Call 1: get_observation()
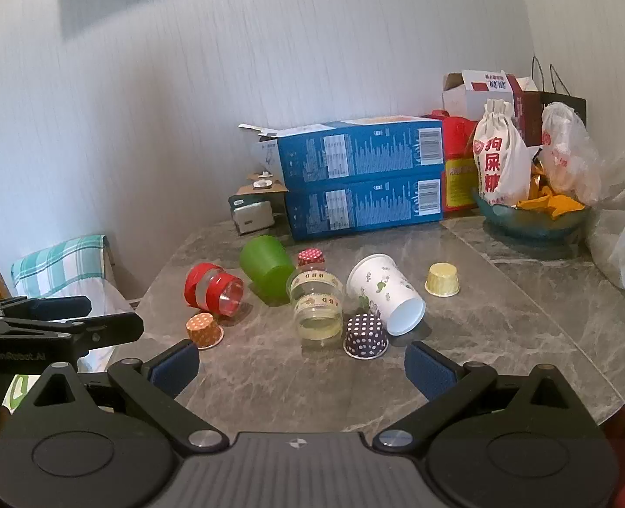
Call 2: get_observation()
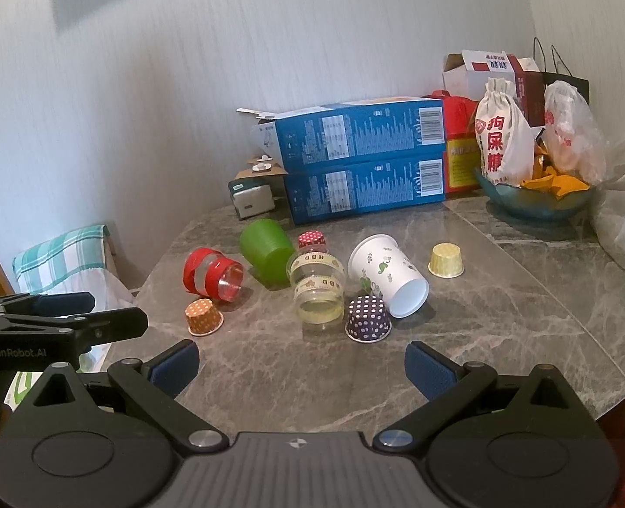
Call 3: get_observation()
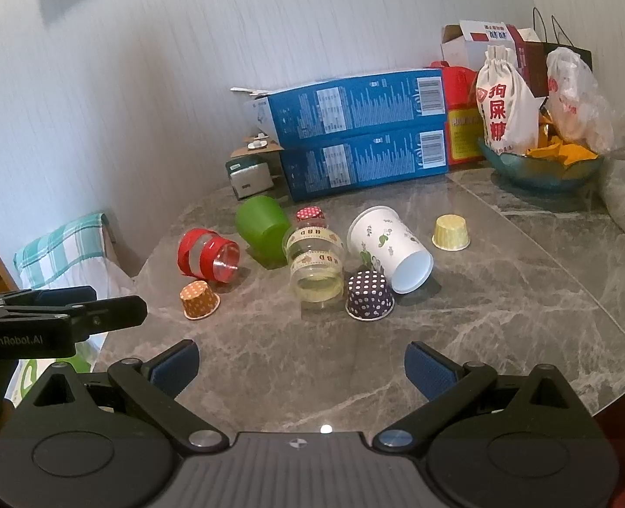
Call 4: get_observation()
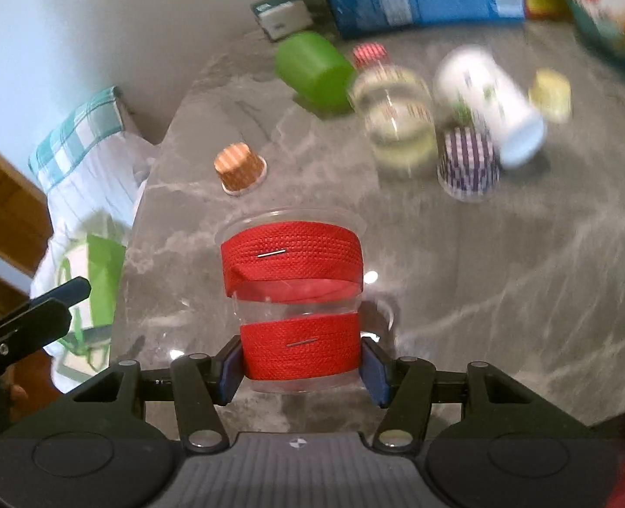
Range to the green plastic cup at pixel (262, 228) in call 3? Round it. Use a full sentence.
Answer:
The camera is separated from the green plastic cup at pixel (262, 228) in call 3 by 40cm.
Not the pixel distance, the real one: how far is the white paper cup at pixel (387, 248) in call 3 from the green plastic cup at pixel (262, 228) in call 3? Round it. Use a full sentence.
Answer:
The distance separating the white paper cup at pixel (387, 248) in call 3 and the green plastic cup at pixel (262, 228) in call 3 is roughly 17cm.
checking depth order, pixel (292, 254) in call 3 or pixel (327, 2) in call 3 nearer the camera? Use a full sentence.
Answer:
Of pixel (327, 2) in call 3 and pixel (292, 254) in call 3, the one nearer the lens is pixel (292, 254) in call 3.
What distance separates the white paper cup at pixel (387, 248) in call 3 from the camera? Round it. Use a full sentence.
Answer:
The camera is separated from the white paper cup at pixel (387, 248) in call 3 by 30cm.
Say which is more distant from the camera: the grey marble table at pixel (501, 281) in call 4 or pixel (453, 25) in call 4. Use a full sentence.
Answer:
Of the grey marble table at pixel (501, 281) in call 4 and pixel (453, 25) in call 4, the one with the larger depth is pixel (453, 25) in call 4.
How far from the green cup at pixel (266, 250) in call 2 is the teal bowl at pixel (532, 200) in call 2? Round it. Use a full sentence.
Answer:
Measured point to point, the teal bowl at pixel (532, 200) in call 2 and the green cup at pixel (266, 250) in call 2 are 40cm apart.
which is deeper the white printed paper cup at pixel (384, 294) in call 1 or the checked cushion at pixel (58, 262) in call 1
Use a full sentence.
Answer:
In terms of distance to the camera, between the white printed paper cup at pixel (384, 294) in call 1 and the checked cushion at pixel (58, 262) in call 1 the larger belongs to the checked cushion.
